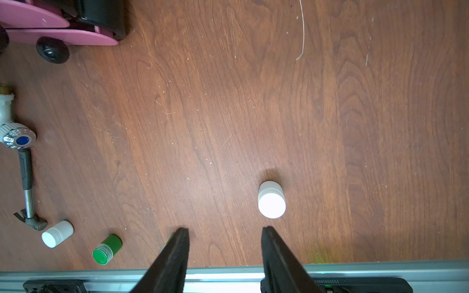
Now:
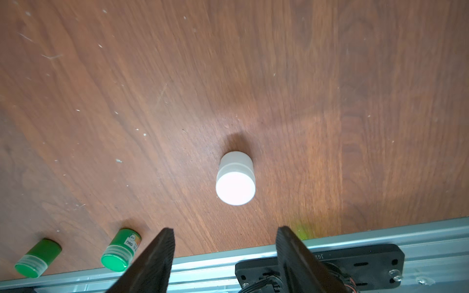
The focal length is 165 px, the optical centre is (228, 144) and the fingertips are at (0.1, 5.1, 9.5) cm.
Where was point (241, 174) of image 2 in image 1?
[277, 195]
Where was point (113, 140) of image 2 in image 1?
[188, 164]
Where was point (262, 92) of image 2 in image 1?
[292, 144]
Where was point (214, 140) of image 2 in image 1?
[256, 171]
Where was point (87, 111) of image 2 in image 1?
[177, 145]
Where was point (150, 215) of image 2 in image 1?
[199, 224]
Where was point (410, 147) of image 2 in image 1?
[400, 192]
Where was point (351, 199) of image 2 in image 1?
[359, 230]
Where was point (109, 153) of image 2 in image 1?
[183, 173]
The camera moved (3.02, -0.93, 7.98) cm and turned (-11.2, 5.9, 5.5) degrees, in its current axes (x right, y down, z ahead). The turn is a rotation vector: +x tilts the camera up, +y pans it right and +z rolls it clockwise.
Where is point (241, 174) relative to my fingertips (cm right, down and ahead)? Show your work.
Same point in image 1: (277, 195)
Lens distortion: small, but non-square pixels can throw off triangulation
Depth by eye ≈ 12.8 cm
Right of the camera ≈ 1.1 cm
Down from the camera ≈ 2.2 cm
Offset = (right, down, depth) − fingertips = (1.1, 2.2, 12.8) − (0.1, 5.1, 9.5) = (1.0, -2.9, 3.3) cm
Between the fingers? no
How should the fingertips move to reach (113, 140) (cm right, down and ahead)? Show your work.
Same point in image 1: (188, 164)
Lens distortion: small
With the camera's turn undone = (188, 164) rotated by (11.2, -5.9, -5.5) degrees = (170, 136)
Disparity in x = 170 − 113 = 57 px
Pixels from centre = 170 − 228 = -58 px
Depth = (focal length × move right − pixels from centre × move ahead) ÷ disparity = (165 × 3.02 − (-58) × 7.98) ÷ 57 = (498.3 − (-462.84)) ÷ 57 = 961.14 ÷ 57 = 16.9 cm
Right of the camera = (x − centre x) × depth ÷ focal length = (113 − 228) × 16.9 ÷ 165 = -11.8 cm
Down from the camera = (y − centre y) × depth ÷ focal length = (140 − 144) × 16.9 ÷ 165 = -0.4 cm
Offset = (right, down, depth) − fingertips = (-11.8, -0.4, 16.9) − (0.1, 5.1, 9.5) = (-11.9, -5.5, 7.4) cm
Between the fingers? no
